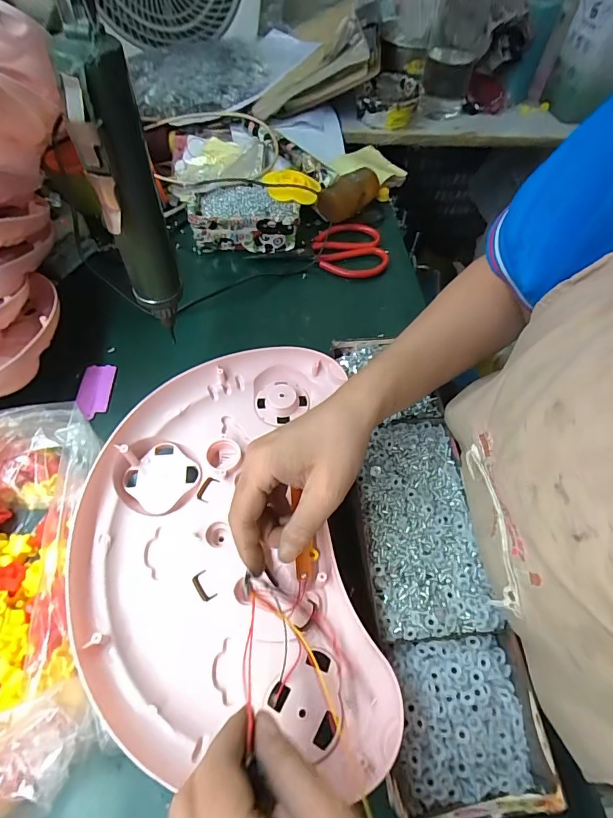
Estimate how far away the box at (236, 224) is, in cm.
57.3
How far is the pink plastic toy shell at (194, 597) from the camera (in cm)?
34.0
